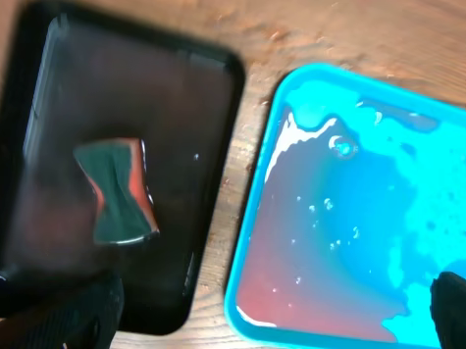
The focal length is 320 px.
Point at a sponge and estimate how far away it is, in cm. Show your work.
Position in the image: (110, 158)
Opposite edges: (107, 140), (125, 243)
Apparent span = √((125 − 107)² + (243 − 140)²) = 105 px
Actual span ≈ 9.3 cm
Distance = focal length × actual span / apparent span = 320 × 9.3 / 105 = 28.3 cm
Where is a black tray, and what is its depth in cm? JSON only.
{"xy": [112, 78], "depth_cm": 29.7}
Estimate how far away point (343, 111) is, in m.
0.348
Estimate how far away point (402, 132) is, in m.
0.365
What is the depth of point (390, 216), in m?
0.371
